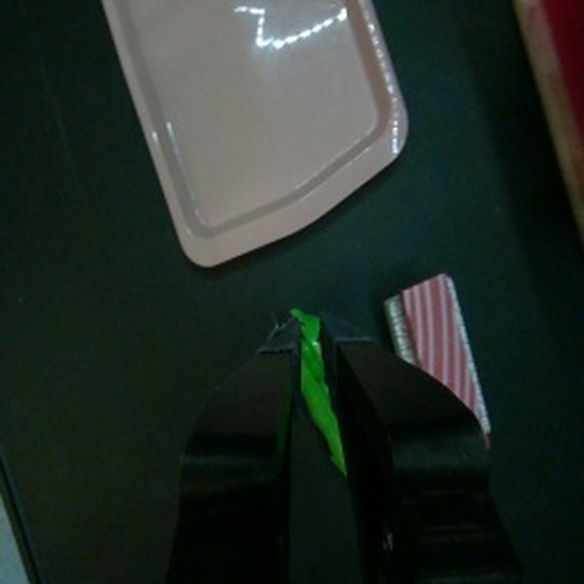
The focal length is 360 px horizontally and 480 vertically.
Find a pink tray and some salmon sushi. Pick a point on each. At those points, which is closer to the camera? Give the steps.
Pink tray: pixel (265, 115), depth ≈ 23.7 cm
Salmon sushi: pixel (441, 347), depth ≈ 19.9 cm
Comparison: 19.9 < 23.7
Closer to the camera: salmon sushi
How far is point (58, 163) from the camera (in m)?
0.249
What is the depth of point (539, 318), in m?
0.222
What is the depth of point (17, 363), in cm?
24.8
